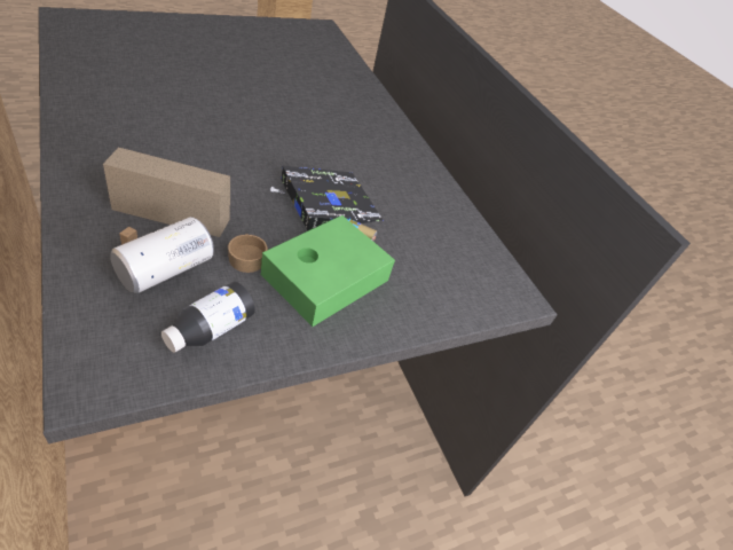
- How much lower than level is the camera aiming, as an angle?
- 45°.
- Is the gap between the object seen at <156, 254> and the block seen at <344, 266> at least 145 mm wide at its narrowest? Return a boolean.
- False
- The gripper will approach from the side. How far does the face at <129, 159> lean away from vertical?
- 90°.
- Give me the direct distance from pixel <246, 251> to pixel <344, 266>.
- 157 mm.
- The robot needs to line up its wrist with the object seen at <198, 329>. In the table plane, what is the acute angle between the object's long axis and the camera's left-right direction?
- 47°.
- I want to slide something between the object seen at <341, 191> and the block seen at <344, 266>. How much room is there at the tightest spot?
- 21 mm.
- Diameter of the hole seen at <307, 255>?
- 31 mm.
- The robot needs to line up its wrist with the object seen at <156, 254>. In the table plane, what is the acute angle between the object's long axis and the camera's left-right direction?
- 46°.
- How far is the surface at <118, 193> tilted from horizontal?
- 90°.
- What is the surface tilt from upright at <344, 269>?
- 90°.
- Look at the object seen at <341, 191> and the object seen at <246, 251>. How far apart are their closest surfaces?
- 91 mm.
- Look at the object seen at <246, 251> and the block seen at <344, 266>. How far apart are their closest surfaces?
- 8 mm.
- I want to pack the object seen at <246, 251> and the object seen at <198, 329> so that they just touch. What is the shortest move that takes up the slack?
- 56 mm.
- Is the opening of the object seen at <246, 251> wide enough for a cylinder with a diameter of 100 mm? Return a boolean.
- False
